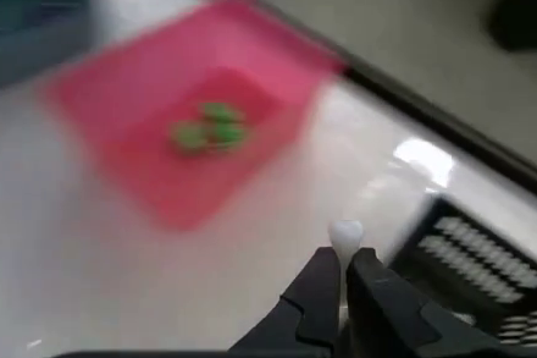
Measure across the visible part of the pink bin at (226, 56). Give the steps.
Physical span ≈ 18.7 cm
Opposite edges: (105, 173), (273, 19)
Span in the image = √((273 − 105)² + (173 − 19)²) = 228 px
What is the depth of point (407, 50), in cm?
190.7
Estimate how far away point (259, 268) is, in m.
0.287
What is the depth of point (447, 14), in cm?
215.5
